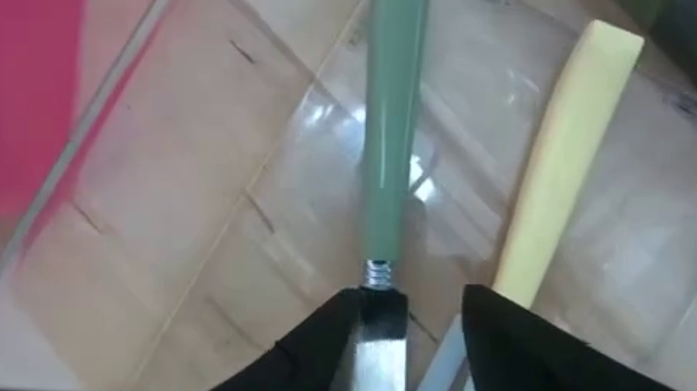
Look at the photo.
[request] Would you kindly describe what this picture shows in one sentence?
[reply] Black gripper fingers are close to a green-handled utensil, with a pale yellow-handled one beside it and something pink at the left, on a light tiled surface.
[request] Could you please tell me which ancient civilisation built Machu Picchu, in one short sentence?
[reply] The Inca built Machu Picchu.
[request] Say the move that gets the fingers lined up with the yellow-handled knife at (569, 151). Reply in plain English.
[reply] 2.1 in to the right and 0.9 in up in the gripper's own frame.
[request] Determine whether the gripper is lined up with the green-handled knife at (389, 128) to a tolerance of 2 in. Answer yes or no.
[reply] yes
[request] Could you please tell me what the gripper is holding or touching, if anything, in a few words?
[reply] Possibly the green-handled utensil
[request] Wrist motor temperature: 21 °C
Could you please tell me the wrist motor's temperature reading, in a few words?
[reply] 21 °C
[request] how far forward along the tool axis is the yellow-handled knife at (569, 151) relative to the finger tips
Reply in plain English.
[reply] The yellow-handled knife at (569, 151): 2.3 in.
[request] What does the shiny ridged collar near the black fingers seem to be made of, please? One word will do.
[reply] Metal
